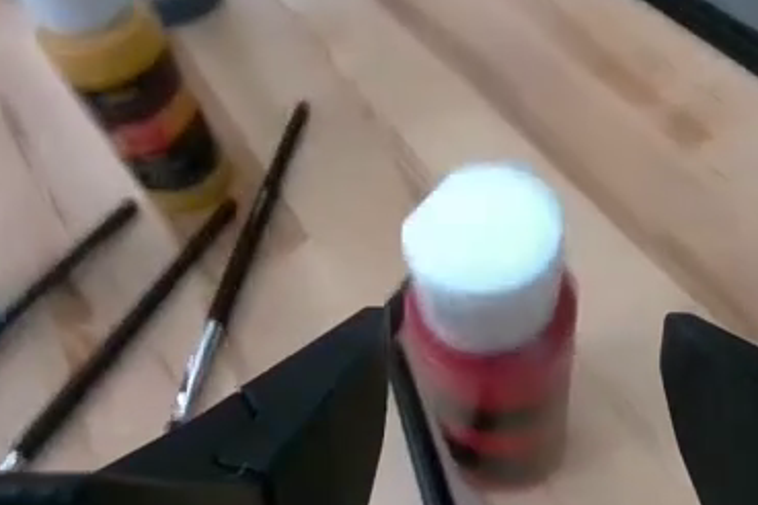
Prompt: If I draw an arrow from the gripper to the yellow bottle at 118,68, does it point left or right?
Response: Left

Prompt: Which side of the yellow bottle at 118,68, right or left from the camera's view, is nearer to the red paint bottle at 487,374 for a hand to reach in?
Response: Right

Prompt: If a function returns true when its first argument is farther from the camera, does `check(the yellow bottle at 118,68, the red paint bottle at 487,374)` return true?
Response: Yes

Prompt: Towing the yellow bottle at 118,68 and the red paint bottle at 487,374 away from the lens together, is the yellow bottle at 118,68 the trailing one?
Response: No

